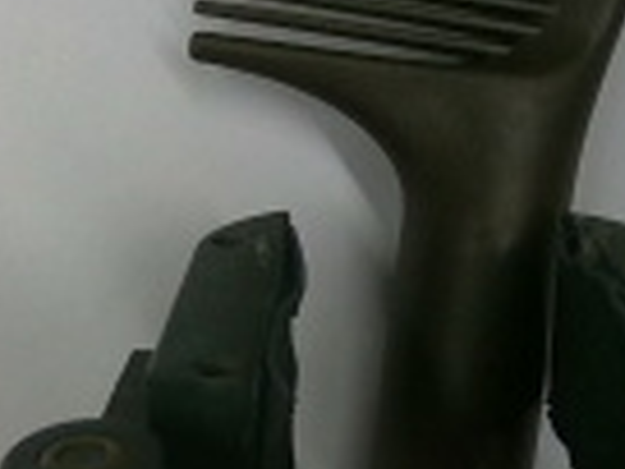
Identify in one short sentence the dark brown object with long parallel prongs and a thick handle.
It looks like a wide-toothed comb.
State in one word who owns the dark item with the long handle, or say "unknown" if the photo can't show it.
Unknown
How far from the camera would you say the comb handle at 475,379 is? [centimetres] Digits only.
9.4
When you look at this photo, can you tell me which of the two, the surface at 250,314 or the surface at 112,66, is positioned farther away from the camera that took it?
surface at 112,66
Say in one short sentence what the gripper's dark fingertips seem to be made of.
They seem to be made of a dark rubber or plastic.
